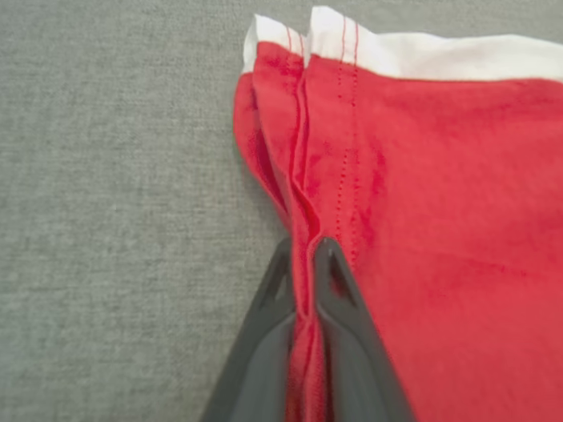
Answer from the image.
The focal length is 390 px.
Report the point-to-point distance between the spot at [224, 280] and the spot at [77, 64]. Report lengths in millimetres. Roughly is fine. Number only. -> 97
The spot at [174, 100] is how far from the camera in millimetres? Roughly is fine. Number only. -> 134
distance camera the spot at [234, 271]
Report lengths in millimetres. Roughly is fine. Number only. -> 104
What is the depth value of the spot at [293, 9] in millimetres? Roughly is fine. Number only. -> 172
